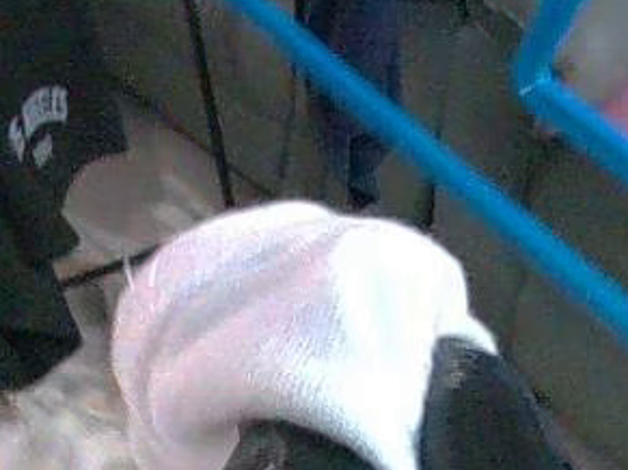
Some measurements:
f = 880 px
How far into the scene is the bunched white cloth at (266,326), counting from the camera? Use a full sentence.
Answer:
The bunched white cloth at (266,326) appears at a camera distance of 3.1 in.
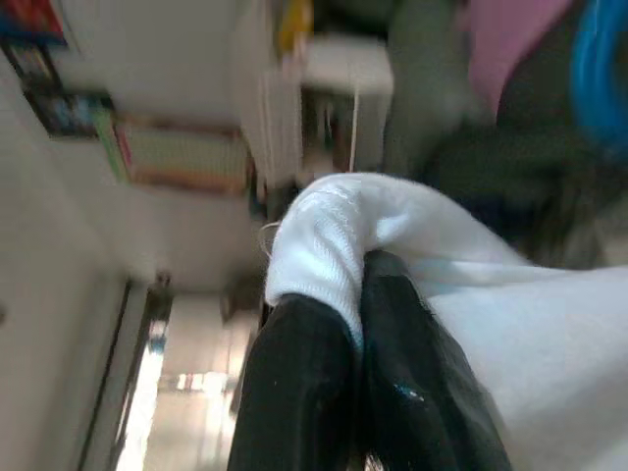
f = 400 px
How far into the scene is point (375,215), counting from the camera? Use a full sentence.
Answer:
Point (375,215) appears at a camera distance of 3.8 in.
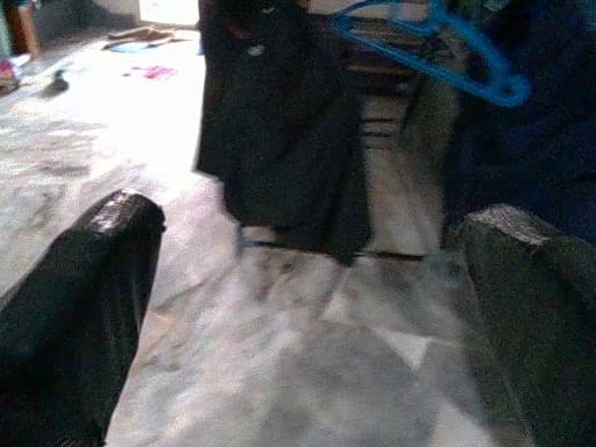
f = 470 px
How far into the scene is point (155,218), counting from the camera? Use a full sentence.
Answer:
Point (155,218) appears at a camera distance of 3.7 in.
